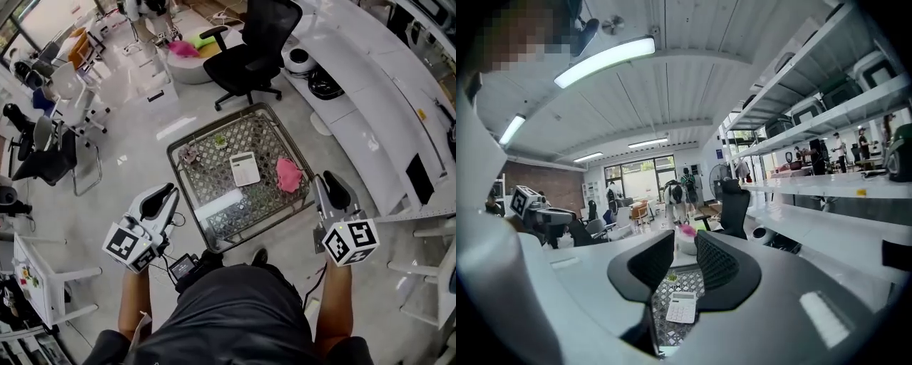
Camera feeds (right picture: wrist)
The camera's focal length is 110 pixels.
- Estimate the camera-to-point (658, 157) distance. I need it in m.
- 4.67 m
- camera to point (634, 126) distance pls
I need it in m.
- 2.57 m
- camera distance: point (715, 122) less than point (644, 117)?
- no
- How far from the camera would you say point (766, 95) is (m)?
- 0.66 m
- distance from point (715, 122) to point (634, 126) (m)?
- 2.26 m
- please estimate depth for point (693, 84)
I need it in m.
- 1.56 m
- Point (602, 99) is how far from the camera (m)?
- 1.39 m
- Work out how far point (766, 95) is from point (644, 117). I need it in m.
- 2.46 m
